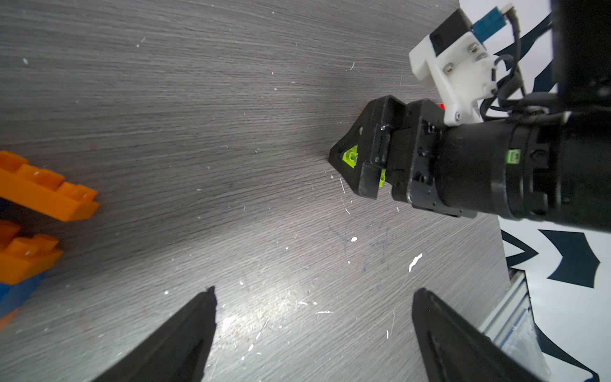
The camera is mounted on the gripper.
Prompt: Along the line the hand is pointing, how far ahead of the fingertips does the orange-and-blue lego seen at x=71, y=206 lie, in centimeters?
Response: 2.6 centimeters.

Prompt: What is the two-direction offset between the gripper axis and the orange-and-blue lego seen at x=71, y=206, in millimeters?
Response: 117 millimeters to the left and 32 millimeters up.

